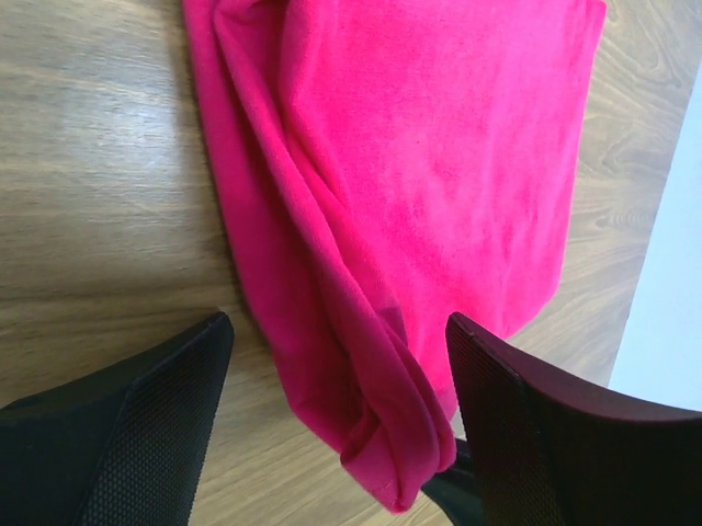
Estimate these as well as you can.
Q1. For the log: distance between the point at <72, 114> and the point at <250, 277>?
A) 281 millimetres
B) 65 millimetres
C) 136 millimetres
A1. B

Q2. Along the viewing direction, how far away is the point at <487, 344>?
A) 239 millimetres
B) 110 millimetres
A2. B

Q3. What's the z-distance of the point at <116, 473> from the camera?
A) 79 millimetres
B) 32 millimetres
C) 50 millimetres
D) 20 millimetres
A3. A

